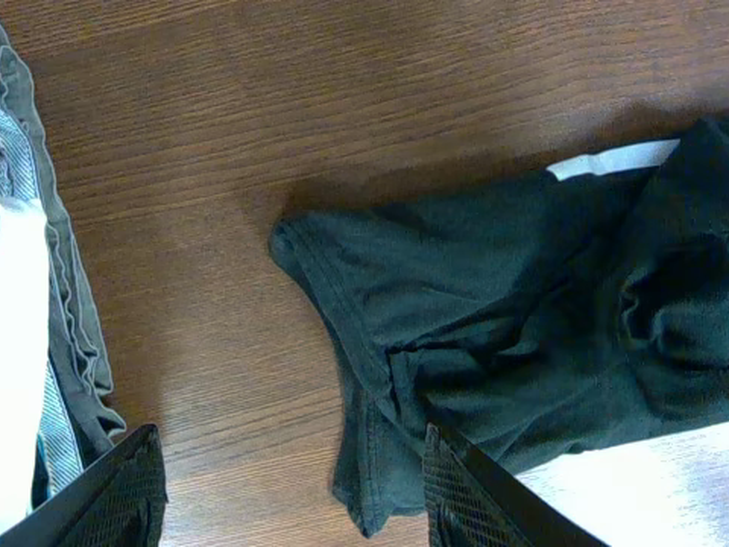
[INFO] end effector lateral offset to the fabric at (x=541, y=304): right 147 mm
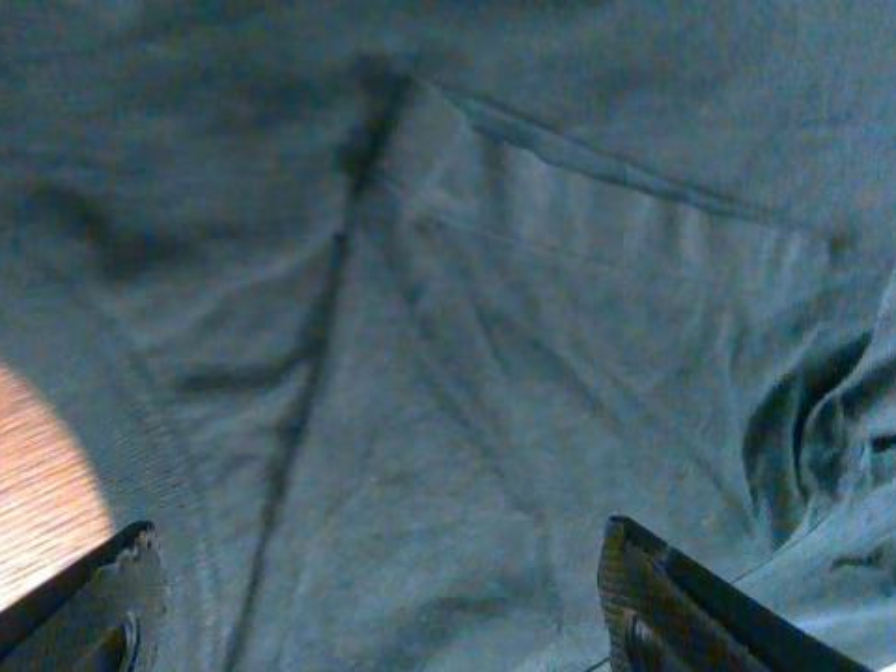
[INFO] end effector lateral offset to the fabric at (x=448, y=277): right 17 mm
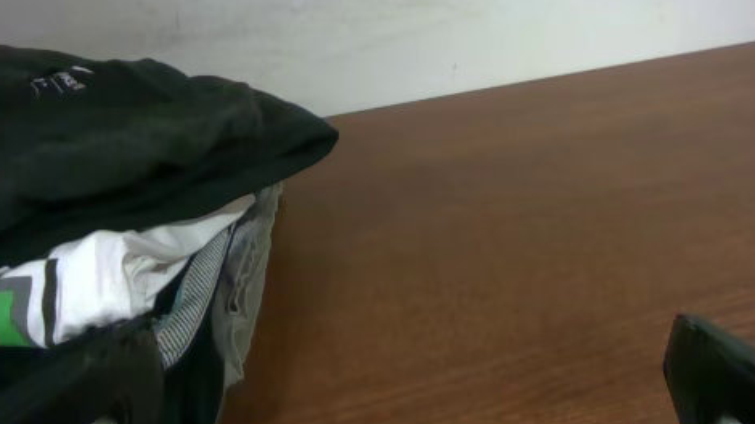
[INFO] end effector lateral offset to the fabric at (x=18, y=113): left 205 mm
